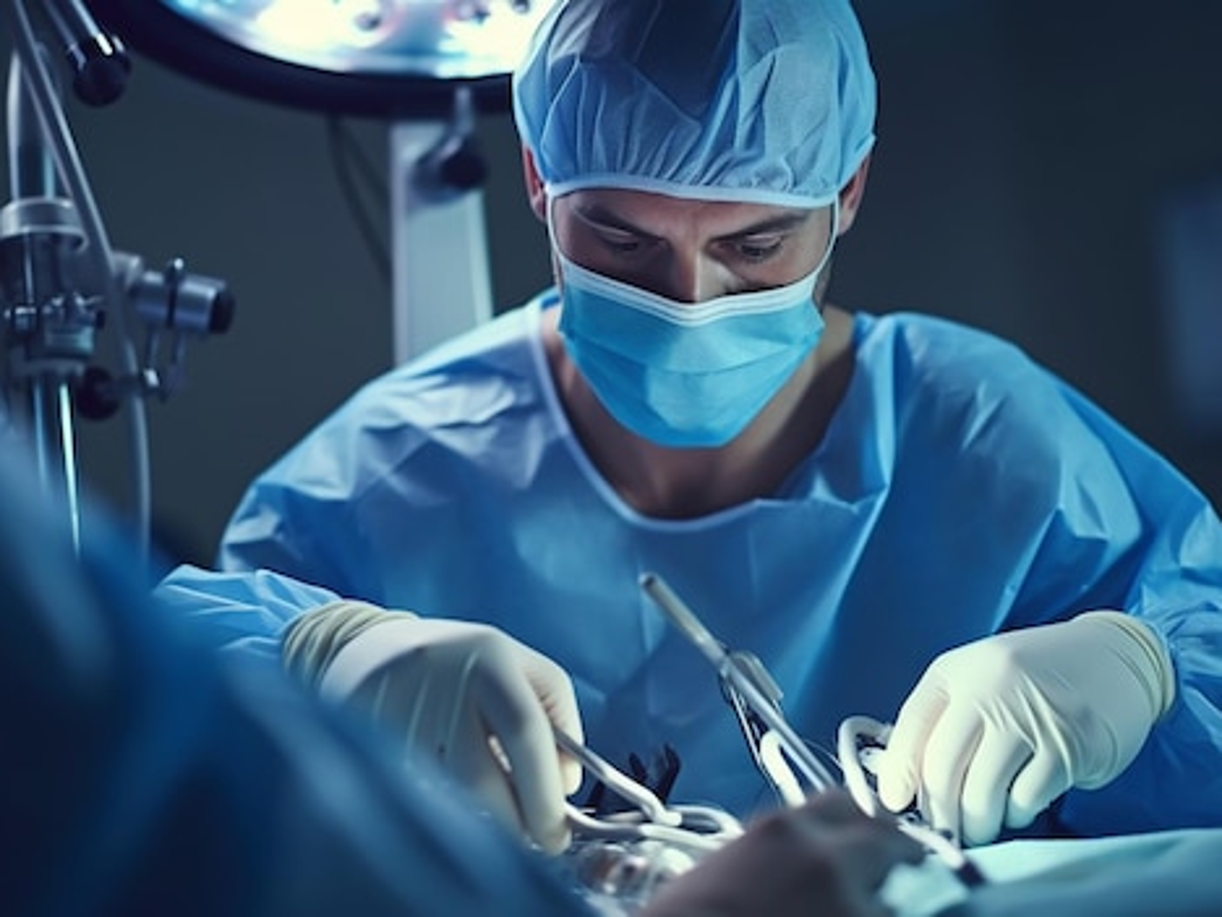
Of the two, the white latex glove @ x=453, y=704 and the blue surgical gown @ x=800, y=563, the farther is the blue surgical gown.
The camera is separated from the blue surgical mask by 1.50 metres.
Along the optical axis, the spot at pixel x=899, y=348 lies beyond the spot at pixel x=447, y=711 by 0.36 metres.
The white latex glove @ x=453, y=704 and the blue surgical mask @ x=685, y=351 are 0.32 metres apart.
